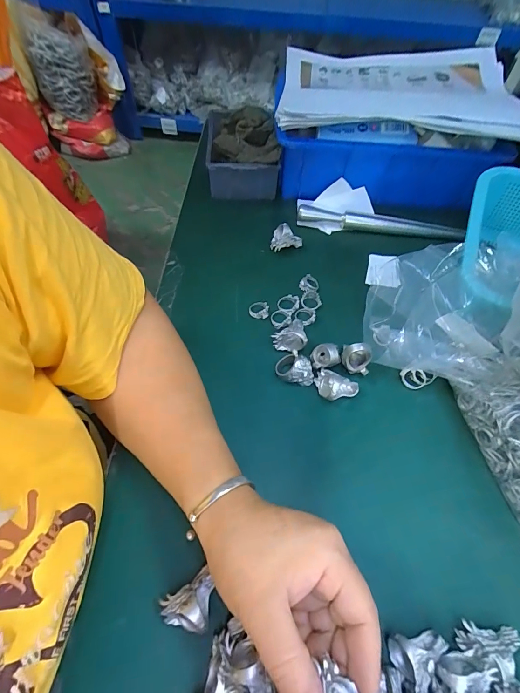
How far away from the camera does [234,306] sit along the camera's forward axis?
15.14 inches

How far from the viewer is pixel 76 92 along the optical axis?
2.235 m

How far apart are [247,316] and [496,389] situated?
236mm

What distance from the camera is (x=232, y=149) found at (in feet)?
1.590

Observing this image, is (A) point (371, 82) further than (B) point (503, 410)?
Yes

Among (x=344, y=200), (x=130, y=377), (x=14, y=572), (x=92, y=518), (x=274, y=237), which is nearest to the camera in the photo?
(x=14, y=572)

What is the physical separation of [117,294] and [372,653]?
9.95 inches

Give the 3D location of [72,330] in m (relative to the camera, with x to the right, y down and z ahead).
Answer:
(-0.104, -0.009, 0.195)

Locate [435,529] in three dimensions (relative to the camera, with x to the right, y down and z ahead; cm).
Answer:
(13.9, 14.5, 27.7)

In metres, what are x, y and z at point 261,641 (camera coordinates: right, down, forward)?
(0.001, 0.145, 0.172)

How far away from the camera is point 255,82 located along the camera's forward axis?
6.293ft

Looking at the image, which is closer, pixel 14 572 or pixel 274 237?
pixel 14 572

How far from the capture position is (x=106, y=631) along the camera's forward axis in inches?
9.14

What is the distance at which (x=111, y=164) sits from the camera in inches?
88.91

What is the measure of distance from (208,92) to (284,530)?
2.562 meters

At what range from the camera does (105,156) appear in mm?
2233

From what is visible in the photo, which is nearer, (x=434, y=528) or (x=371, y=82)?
(x=434, y=528)

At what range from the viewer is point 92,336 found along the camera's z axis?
21.1 cm

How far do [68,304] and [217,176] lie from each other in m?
0.345

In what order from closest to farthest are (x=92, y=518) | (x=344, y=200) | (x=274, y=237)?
(x=92, y=518), (x=274, y=237), (x=344, y=200)

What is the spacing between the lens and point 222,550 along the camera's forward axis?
200mm

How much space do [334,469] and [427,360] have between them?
0.127m

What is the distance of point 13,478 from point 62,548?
0.059 metres
